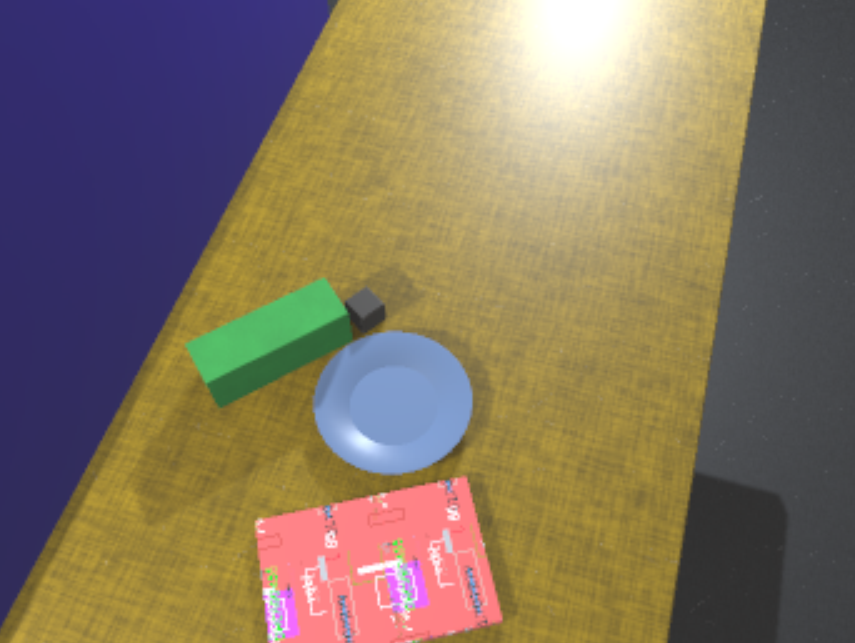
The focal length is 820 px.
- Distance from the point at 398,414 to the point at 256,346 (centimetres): 16.7 cm
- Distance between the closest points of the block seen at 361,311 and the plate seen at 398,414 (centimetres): 1.3 cm
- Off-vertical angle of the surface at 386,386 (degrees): 90°
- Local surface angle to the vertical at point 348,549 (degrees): 90°
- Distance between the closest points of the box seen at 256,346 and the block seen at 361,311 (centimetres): 0.9 cm
